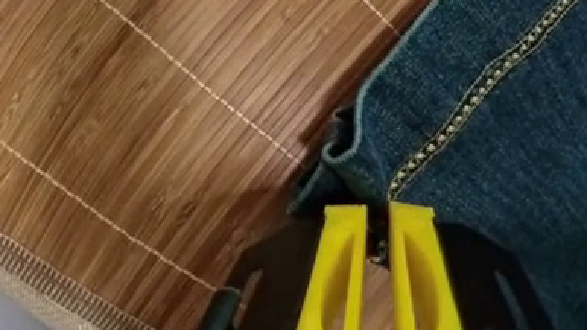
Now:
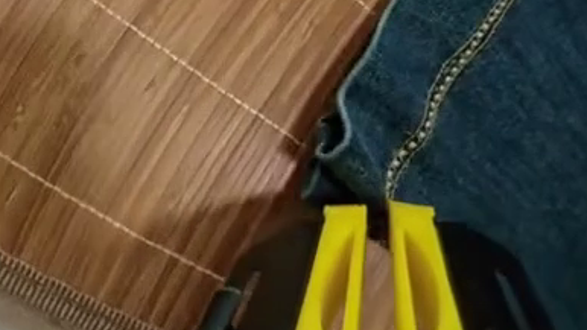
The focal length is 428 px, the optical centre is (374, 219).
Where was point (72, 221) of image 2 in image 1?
moved
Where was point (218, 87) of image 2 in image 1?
moved
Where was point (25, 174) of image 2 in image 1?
moved
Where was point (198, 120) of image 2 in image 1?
moved
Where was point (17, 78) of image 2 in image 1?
moved
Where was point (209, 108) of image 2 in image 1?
moved
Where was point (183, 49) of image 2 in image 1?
moved
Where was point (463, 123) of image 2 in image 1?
moved
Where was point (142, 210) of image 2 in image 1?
moved
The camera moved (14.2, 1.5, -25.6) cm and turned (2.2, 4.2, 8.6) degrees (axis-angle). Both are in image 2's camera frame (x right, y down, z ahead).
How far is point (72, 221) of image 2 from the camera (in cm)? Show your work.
In image 1: it moved, so can't triangulate
Estimated depth ≈ 15.4 cm
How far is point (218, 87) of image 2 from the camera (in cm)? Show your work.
In image 1: it moved, so can't triangulate
Estimated depth ≈ 17.3 cm
